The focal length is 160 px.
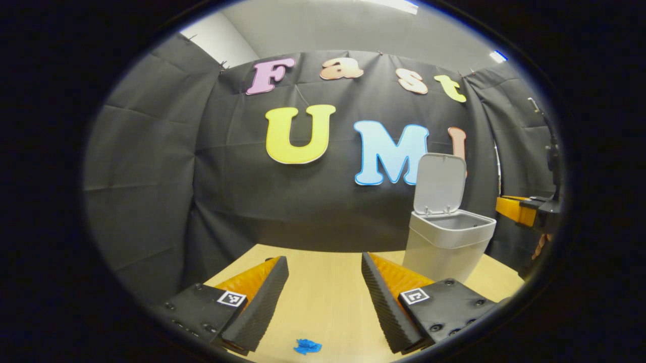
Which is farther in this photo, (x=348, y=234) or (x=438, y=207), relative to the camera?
(x=348, y=234)

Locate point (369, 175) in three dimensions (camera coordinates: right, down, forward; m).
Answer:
(0.216, -0.053, 0.705)

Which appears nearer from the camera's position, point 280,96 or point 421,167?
point 421,167

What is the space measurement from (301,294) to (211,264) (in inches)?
33.08

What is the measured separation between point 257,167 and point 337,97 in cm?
58.8

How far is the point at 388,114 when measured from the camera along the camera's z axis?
2.325 feet

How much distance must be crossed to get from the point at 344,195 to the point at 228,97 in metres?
1.00

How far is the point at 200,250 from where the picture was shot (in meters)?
0.79

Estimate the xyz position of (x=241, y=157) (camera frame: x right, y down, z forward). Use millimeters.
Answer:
(-418, -169, 759)

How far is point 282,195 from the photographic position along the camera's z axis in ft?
2.44

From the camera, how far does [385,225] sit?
2.340 ft

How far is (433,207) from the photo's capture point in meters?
0.45

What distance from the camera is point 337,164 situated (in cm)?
72.1

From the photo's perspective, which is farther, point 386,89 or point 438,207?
point 386,89

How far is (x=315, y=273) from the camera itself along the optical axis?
0.55 meters

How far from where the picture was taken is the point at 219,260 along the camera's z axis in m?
0.80

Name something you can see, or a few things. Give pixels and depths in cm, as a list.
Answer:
- bin [446, 247]: 26.1 cm

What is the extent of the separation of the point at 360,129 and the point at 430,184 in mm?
427
